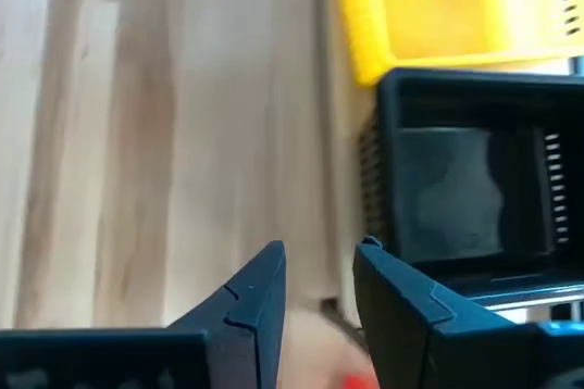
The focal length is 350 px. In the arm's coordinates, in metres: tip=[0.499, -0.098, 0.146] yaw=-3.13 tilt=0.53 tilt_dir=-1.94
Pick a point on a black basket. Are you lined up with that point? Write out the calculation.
Black basket: pixel (495, 149)
Going straight down, the gripper lands at: (258, 247)
Offset right in the picture ≈ 0.205 m
Offset up in the picture ≈ 0.083 m
Picture right, in the arm's axes = (cos(yaw), sin(yaw)) = (cos(-3.13), sin(-3.13)) = (-1.000, -0.012)
Picture up, in the arm's axes = (-sin(yaw), cos(yaw)) = (0.012, -1.000)
Move = offset right × picture right + offset up × picture up = 0.205 × (-1.000, -0.012) + 0.083 × (0.012, -1.000) = (-0.204, -0.085) m
Goal = tip + move = (0.499, -0.098) + (-0.204, -0.085) = (0.295, -0.183) m
Length of the move = √((-0.204)² + (-0.085)²) = 0.221 m
Lined up (within 0.02 m)? 0.221 ≥ 0.02, so no
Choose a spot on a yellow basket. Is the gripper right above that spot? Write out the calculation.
Yellow basket: pixel (408, 32)
Going straight down, the gripper lands at: (258, 247)
Offset right in the picture ≈ 0.118 m
Offset up in the picture ≈ 0.173 m
Picture right, in the arm's axes = (cos(yaw), sin(yaw)) = (cos(-3.13), sin(-3.13)) = (-1.000, -0.012)
Picture up, in the arm's axes = (-sin(yaw), cos(yaw)) = (0.012, -1.000)
Move = offset right × picture right + offset up × picture up = 0.118 × (-1.000, -0.012) + 0.173 × (0.012, -1.000) = (-0.116, -0.174) m
Goal = tip + move = (0.499, -0.098) + (-0.116, -0.174) = (0.383, -0.272) m
Length of the move = √((-0.116)² + (-0.174)²) = 0.209 m
Lined up (within 0.02 m)? 0.209 ≥ 0.02, so no
